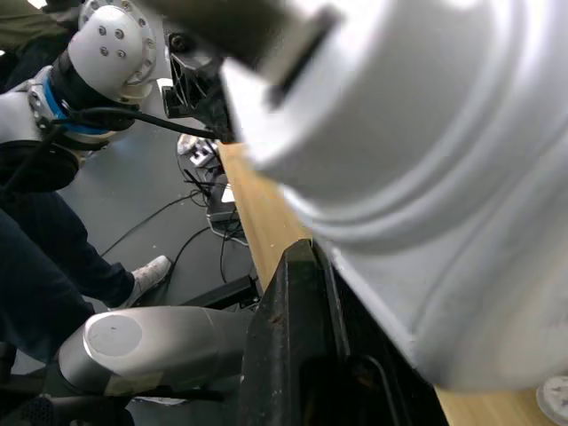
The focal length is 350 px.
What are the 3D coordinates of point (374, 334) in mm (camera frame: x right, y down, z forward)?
(16, 22, 62)

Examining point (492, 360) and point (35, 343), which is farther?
point (35, 343)

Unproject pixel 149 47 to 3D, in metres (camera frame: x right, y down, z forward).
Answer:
(-0.090, -0.108, 0.221)

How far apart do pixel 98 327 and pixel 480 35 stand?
1.430ft

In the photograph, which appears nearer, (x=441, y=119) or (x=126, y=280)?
(x=441, y=119)

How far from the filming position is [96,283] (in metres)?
0.991

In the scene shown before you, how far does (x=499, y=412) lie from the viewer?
24.6cm

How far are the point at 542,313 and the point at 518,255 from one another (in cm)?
1.6

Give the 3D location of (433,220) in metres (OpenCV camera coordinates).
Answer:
(0.026, 0.001, 0.061)

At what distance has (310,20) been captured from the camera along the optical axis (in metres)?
0.065

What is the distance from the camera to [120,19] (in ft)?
0.676

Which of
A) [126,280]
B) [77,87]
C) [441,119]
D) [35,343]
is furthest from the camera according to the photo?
[126,280]

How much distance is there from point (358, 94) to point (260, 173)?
2.4 cm

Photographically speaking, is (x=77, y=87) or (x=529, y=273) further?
(x=77, y=87)

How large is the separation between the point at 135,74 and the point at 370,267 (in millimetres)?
230

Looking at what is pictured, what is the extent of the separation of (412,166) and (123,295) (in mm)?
1187

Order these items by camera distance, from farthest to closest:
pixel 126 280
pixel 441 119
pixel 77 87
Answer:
pixel 126 280 → pixel 77 87 → pixel 441 119

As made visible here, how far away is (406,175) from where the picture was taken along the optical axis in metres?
0.061

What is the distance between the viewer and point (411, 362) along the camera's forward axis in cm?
6.6

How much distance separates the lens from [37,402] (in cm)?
31.2

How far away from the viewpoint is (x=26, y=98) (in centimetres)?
24.9

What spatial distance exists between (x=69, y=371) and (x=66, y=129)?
25.8 centimetres

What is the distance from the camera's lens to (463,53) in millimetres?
55
